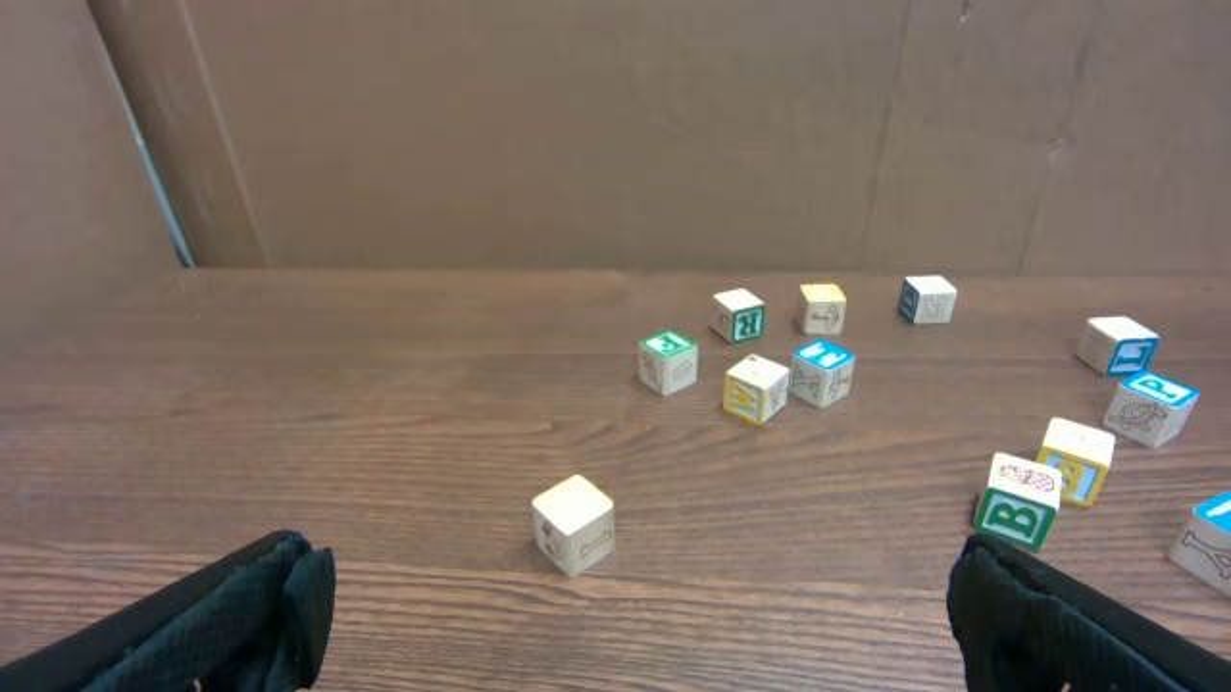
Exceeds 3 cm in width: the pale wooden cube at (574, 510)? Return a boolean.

True

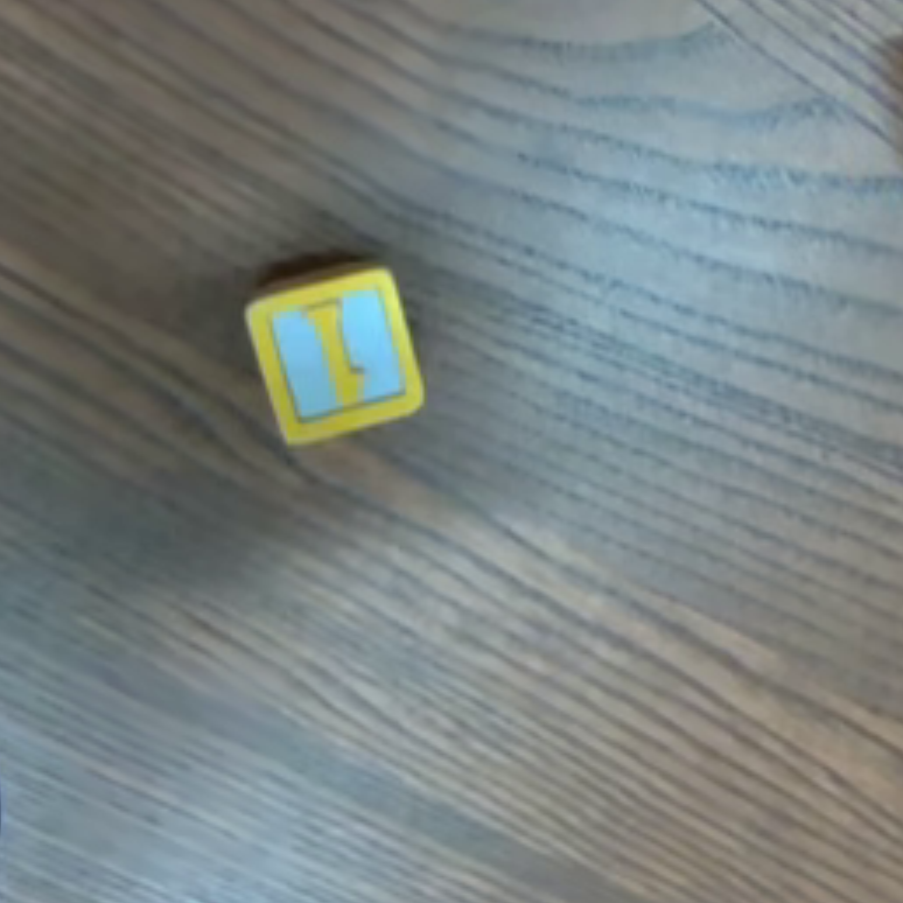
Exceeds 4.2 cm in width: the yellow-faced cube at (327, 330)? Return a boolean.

False

